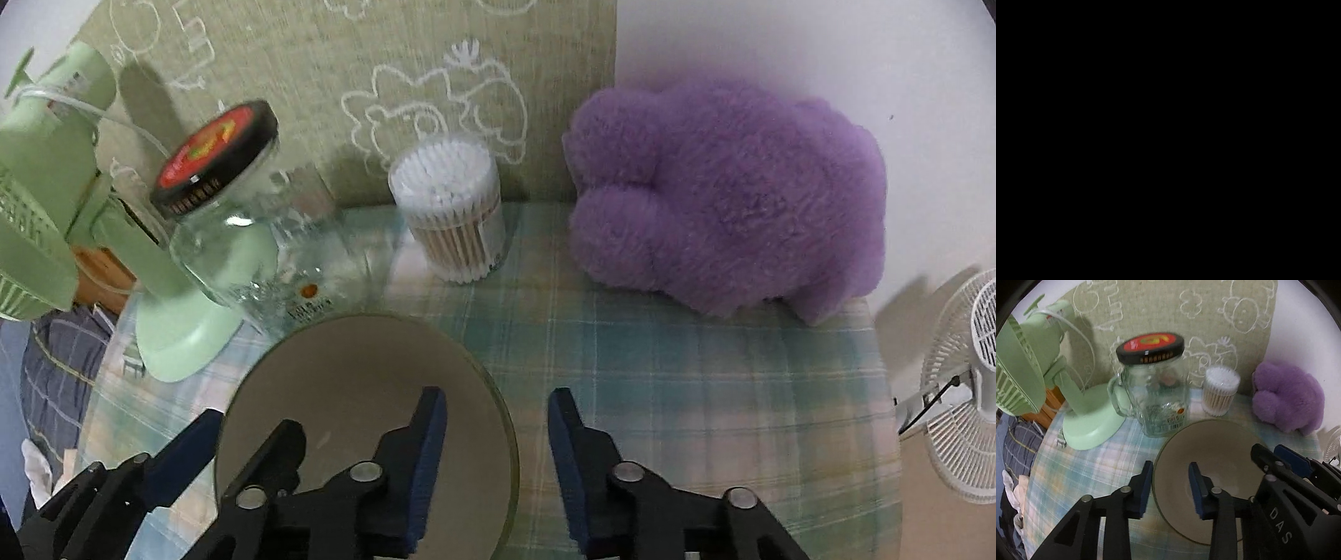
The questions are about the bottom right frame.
[INFO] the surface at (1115,529) distance to camera: 0.045 m.
[INFO] the bowl at (1212,452) depth: 0.144 m.
[INFO] distance from camera to the surface at (1075,435): 0.206 m.
[INFO] distance camera to the surface at (1093,378): 0.285 m.
[INFO] the surface at (1111,499) distance from lens: 0.066 m.
[INFO] depth to the surface at (1146,514): 0.149 m.
[INFO] the surface at (1087,389)/the surface at (1239,478) farther from lens: The surface at (1087,389).
[INFO] the surface at (1146,514) / the bowl at (1212,452) distance: 0.116 m.
